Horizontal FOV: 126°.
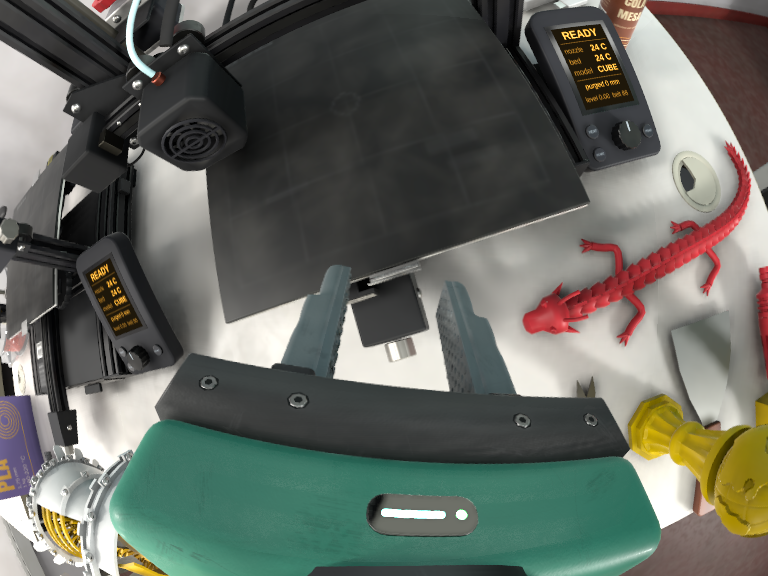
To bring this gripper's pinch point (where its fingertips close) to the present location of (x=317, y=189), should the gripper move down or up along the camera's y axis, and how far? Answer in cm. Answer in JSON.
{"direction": "up", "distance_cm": 6.2}

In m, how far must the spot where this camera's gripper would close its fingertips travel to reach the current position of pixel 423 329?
0.064

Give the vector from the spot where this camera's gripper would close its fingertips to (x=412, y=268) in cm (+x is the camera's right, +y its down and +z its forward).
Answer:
(1.0, -1.2, 2.3)

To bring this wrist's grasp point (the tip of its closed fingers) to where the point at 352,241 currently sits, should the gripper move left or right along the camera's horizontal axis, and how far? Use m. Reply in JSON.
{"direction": "left", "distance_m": 0.023}

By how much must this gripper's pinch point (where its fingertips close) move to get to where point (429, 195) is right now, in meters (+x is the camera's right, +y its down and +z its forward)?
(0.020, -0.053, 0.025)

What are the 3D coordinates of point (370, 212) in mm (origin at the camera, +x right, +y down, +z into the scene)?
(-8, -43, 196)

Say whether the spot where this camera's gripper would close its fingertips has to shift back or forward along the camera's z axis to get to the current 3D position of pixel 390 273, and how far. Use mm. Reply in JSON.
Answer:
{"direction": "forward", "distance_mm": 25}

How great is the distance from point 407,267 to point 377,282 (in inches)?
0.74

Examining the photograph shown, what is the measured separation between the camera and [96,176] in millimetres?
193

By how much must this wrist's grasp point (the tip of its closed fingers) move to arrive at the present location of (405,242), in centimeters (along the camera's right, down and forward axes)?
(0.7, -2.7, 2.5)

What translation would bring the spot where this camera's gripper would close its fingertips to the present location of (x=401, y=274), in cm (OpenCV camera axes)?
(0.4, -0.9, 1.5)

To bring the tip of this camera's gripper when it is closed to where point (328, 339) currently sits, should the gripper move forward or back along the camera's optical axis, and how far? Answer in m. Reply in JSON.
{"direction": "back", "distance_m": 0.055}

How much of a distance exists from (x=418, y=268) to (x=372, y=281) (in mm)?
28

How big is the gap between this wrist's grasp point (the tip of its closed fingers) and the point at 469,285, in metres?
0.139

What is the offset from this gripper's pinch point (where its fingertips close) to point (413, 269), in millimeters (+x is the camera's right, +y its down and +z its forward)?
(10, -11, 14)

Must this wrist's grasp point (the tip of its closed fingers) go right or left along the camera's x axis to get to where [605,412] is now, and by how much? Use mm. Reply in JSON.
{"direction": "right", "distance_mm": 54}

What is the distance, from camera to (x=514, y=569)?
0.040 metres

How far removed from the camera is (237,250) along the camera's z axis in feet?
0.704

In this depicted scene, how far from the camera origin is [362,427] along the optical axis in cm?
6.6
